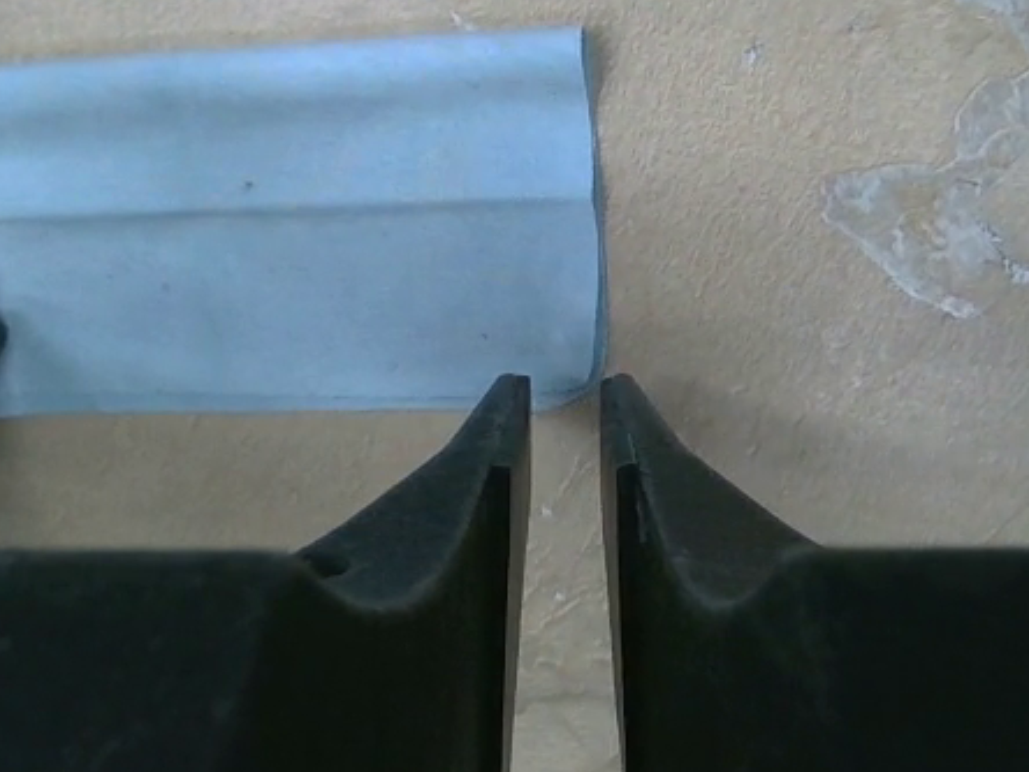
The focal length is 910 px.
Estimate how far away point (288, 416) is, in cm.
17.6
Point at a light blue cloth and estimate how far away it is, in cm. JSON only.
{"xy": [348, 226], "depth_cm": 16.0}
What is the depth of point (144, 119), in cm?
15.7
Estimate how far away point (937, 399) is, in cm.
15.9
